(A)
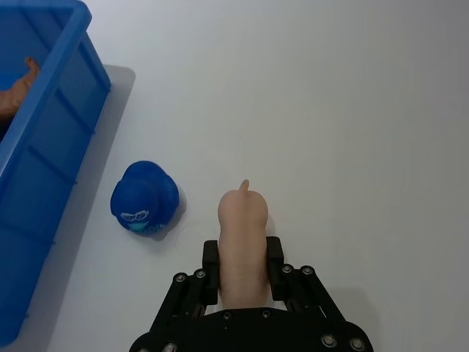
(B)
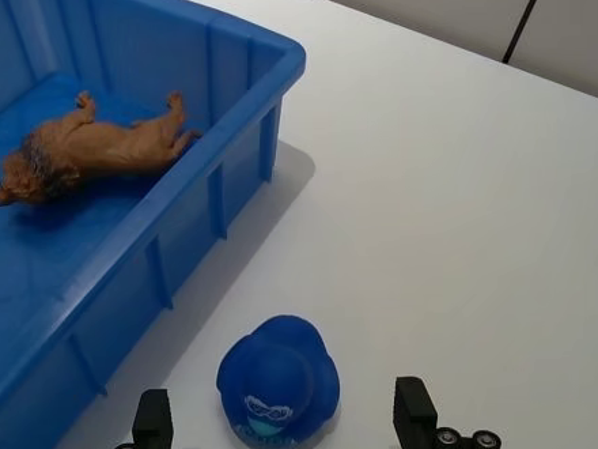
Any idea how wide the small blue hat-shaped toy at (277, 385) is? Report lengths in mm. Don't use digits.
Forty-six millimetres.

